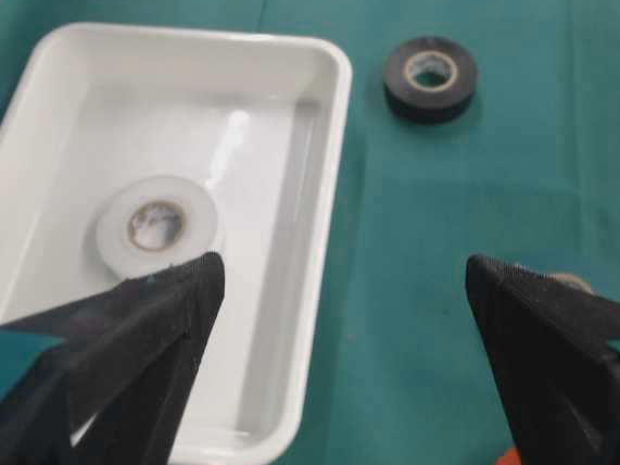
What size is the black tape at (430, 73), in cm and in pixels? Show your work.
True size ~ 6.4 cm
Edges: (384, 79), (476, 79)
Size in the image = 476 - 384 = 92 px
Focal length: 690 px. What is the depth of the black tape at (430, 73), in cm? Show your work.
Depth = focal length * true size / size in the image = 690 * 6.4 / 92 = 48.0 cm
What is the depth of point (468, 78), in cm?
48.9
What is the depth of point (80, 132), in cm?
49.7
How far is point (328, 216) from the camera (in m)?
0.41
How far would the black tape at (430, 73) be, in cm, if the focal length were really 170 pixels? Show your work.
Depth = focal length * true size / size in the image = 170 * 6.4 / 92 = 11.8 cm
